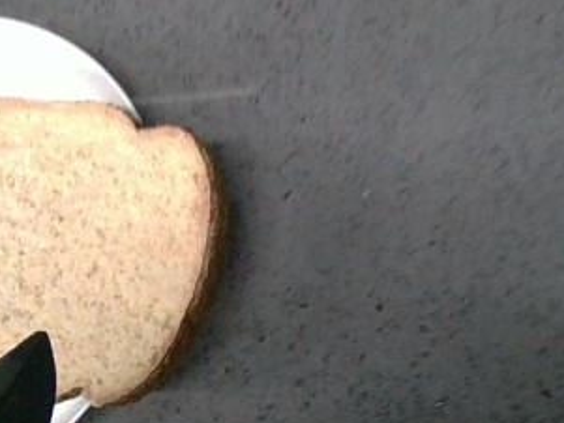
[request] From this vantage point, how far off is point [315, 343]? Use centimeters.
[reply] Roughly 25.6 cm
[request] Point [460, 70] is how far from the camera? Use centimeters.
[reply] Roughly 28.4 cm
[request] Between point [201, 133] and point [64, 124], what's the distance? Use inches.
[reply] Roughly 2.1 in
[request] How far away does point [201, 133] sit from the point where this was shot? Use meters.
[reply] Roughly 0.286 m
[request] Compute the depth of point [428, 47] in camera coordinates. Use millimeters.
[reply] Roughly 289 mm
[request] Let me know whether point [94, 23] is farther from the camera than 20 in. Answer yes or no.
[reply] No
